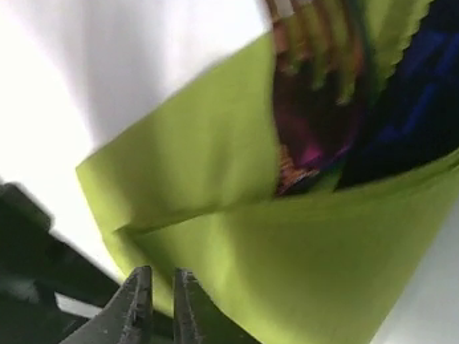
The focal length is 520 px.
1. Camera view: the utensils at 320,69 left or right of the gripper?
right
2. What distance along the pointing axis separates the jaws from the utensils at 320,69 (centimeters)? Number only.
1.1
